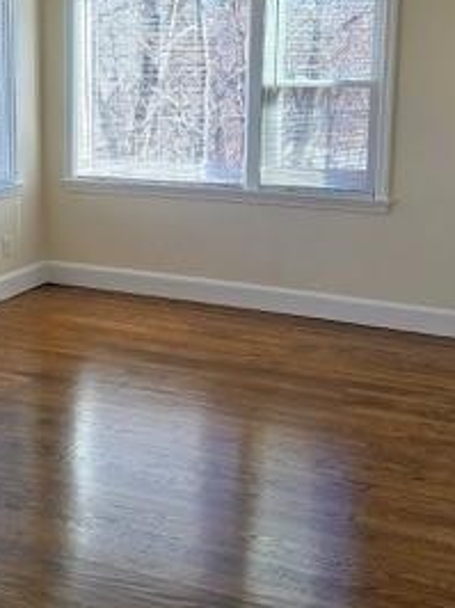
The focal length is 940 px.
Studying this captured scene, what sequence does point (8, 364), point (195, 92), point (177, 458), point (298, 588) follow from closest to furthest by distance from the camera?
point (298, 588), point (177, 458), point (8, 364), point (195, 92)

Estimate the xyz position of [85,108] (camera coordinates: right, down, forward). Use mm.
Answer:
(-939, -1296, 6052)

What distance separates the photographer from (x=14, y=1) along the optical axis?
558cm

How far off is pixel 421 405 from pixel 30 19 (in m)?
3.41

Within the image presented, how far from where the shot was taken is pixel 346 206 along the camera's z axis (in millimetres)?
5526

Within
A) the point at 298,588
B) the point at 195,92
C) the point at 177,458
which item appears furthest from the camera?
the point at 195,92

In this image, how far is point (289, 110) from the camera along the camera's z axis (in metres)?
5.53

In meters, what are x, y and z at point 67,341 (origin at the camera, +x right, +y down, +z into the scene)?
(-0.89, 0.20, 5.17)

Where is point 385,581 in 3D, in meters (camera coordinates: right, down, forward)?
(0.46, 0.82, 2.98)

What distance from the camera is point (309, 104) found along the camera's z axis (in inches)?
215

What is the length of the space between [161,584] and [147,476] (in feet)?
2.40

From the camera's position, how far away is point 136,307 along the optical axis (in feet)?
19.4

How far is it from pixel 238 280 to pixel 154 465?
93.7 inches

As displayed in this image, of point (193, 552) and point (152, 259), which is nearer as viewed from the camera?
point (193, 552)

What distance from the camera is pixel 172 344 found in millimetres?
5207

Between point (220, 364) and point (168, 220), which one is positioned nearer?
point (220, 364)

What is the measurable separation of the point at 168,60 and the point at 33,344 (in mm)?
1982

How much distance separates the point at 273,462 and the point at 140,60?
10.0ft

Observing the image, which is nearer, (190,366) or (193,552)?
(193,552)

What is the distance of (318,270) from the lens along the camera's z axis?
5.70 metres

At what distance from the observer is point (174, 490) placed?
3498 millimetres

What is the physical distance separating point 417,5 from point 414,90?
0.46m

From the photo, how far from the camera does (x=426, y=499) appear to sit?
354 centimetres
